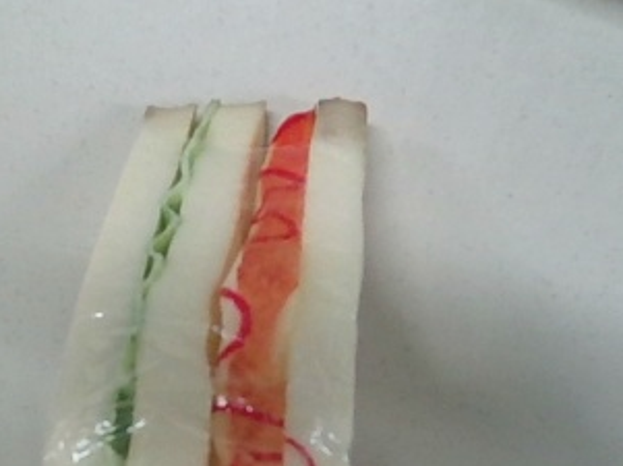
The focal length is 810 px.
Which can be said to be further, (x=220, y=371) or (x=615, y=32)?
(x=615, y=32)

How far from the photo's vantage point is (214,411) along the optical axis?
0.123 metres

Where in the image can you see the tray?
(615, 247)

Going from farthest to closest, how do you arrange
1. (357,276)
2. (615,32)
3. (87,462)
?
1. (615,32)
2. (357,276)
3. (87,462)

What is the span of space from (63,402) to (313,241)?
5.5 cm

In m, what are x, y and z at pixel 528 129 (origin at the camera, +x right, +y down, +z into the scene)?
(0.049, -0.023, 0.191)

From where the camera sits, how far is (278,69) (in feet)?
0.628

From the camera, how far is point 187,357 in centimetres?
12.8

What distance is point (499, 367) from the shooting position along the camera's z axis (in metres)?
0.197

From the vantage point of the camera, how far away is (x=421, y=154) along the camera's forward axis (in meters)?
0.192

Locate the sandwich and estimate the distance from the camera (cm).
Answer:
(201, 454), 11.8 cm

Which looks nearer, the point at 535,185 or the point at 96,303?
the point at 96,303

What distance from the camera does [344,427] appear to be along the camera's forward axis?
12.7cm

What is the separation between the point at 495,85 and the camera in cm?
19.0

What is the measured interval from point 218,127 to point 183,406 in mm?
72

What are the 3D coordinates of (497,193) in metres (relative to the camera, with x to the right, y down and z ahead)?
(0.043, -0.008, 0.193)

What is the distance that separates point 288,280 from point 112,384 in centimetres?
3.7

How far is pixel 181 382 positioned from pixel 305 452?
23mm

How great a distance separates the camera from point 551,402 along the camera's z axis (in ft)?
0.647
